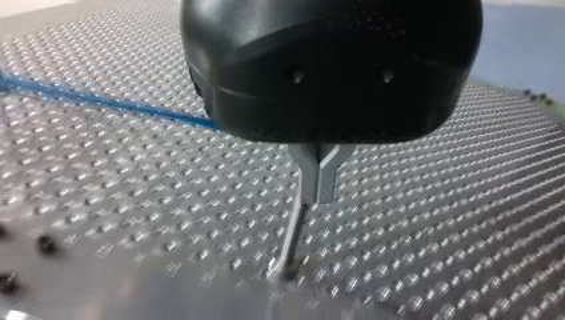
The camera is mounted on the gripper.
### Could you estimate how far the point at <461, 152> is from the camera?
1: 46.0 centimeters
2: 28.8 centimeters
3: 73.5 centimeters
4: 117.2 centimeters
1

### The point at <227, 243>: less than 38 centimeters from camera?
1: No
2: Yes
2

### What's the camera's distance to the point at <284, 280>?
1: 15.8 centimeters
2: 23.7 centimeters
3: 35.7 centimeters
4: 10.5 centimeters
2

